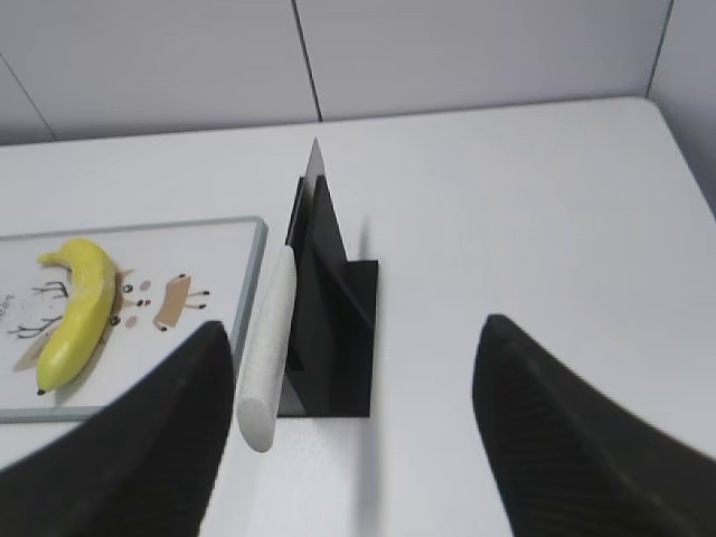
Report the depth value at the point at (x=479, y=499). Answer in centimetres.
37.1 centimetres
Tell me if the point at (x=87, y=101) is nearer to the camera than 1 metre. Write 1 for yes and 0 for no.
1
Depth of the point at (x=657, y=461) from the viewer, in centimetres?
6.8 centimetres
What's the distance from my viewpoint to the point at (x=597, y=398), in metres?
0.085 metres
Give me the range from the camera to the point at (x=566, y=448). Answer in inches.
3.0 inches
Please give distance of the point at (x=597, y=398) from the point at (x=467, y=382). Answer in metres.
0.355 metres
